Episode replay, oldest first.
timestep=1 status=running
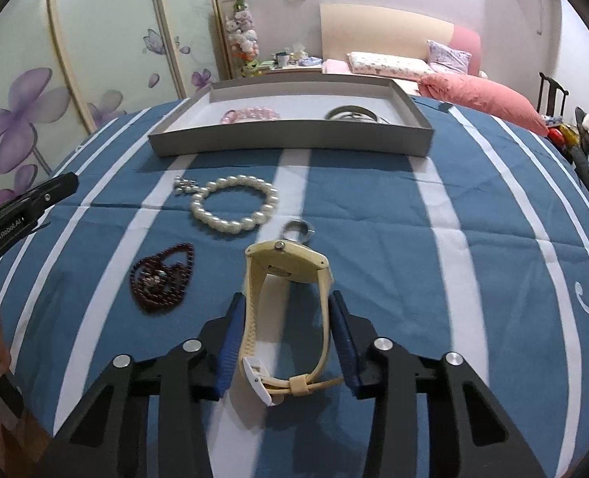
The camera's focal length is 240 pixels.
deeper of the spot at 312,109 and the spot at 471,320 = The spot at 312,109
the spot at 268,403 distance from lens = 9.1 cm
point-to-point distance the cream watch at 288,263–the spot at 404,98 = 30.2 cm
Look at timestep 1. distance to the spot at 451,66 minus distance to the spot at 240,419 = 123.0 cm
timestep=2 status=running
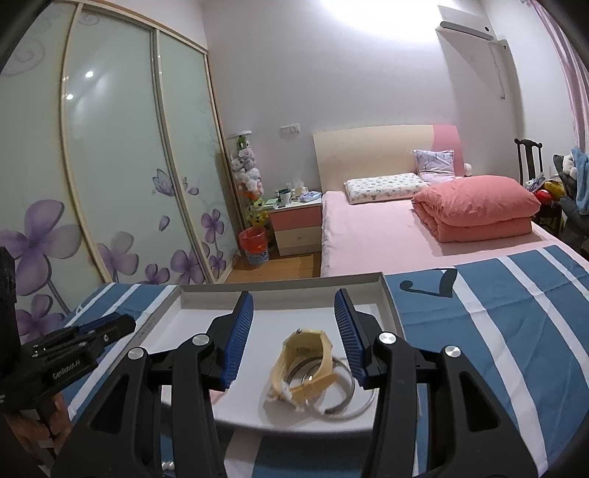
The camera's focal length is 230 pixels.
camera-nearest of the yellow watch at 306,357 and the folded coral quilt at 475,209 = The yellow watch
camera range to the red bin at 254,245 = 192.3 cm
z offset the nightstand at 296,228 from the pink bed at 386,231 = 79.6 cm
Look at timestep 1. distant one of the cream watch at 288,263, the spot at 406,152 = The spot at 406,152
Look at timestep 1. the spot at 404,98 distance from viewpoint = 27.8 cm
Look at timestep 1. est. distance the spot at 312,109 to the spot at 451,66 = 205.6 cm
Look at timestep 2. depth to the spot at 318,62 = 162.7 cm
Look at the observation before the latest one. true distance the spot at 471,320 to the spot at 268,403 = 12.7 cm
